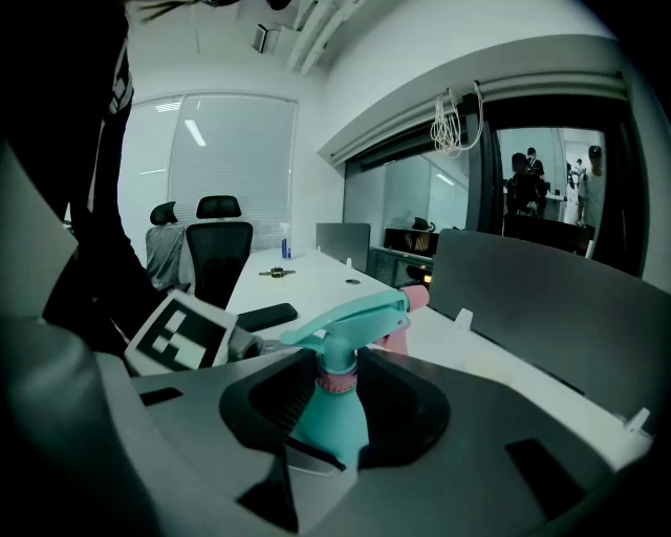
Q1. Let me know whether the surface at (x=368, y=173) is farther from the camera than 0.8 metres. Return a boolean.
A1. true

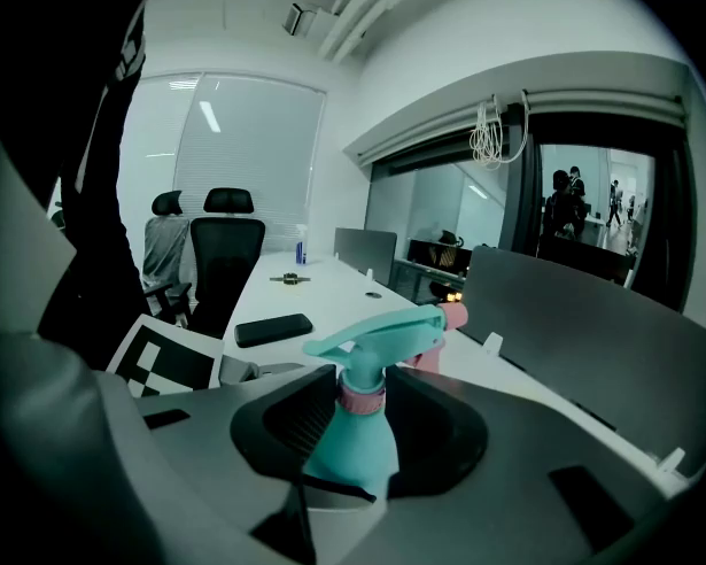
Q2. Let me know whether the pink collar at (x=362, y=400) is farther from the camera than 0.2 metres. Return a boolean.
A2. false

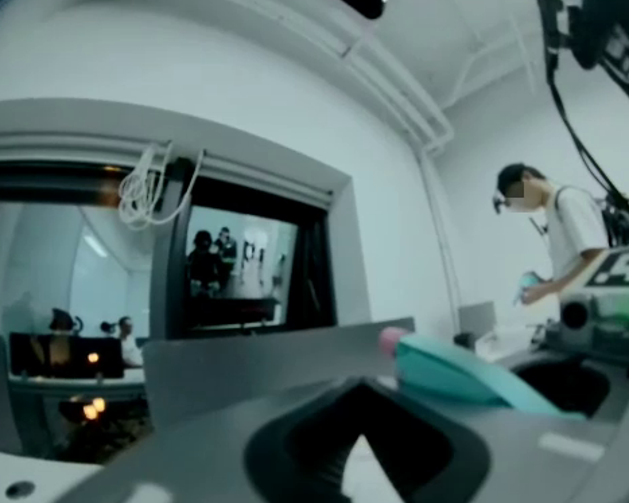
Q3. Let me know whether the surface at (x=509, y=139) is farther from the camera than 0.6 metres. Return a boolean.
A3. true

